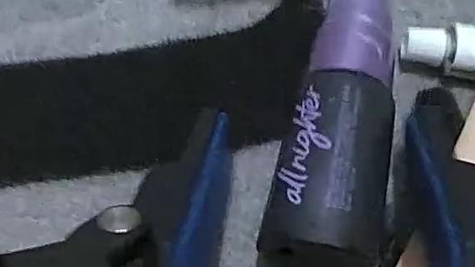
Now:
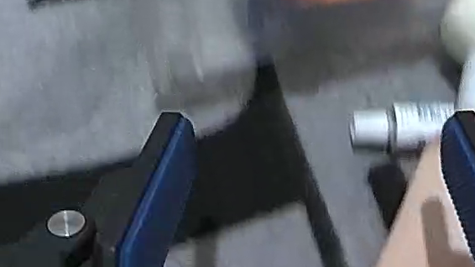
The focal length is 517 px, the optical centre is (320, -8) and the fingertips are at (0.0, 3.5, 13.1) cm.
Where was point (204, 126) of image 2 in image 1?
[227, 22]
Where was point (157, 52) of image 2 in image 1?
out of view
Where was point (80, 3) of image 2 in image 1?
out of view
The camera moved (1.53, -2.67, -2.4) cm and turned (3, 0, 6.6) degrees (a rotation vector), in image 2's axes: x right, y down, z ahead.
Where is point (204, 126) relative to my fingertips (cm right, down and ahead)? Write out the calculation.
Same point in image 1: (227, 22)
Lens distortion: small
Corrected for the turn = (227, 22) rotated by (-3, 0, -6.6) degrees = (232, 60)
Shift in y = 60 - 126 = -66 px
Pixels from centre = 60 - (-8) = 68 px
Depth = (focal length * move down - pixels from centre * move ahead) / shift = (517 * (-2.67) - 68 * (-2.4)) / (-66) = (-1380.39 - (-163.2)) / (-66) = -1217.19 / (-66) = 18.4 cm
Right of the camera ≈ -4.3 cm
Down from the camera ≈ 5.0 cm
From the fingertips = (right, down, depth) - fingertips = (-4.3, 5.0, 18.4) - (0.0, 3.5, 13.1) = (-4.3, 1.5, 5.3) cm
Between the fingers? no
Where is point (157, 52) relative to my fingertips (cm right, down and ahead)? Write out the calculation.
Same point in image 1: out of view, so can't triangulate
Depth by eye ≈ 17.1 cm
Right of the camera ≈ -5.6 cm
Down from the camera ≈ 2.1 cm
From the fingertips = (right, down, depth) - fingertips = (-5.6, 2.1, 17.1) - (0.0, 3.5, 13.1) = (-5.6, -1.4, 4.0) cm
Between the fingers? no
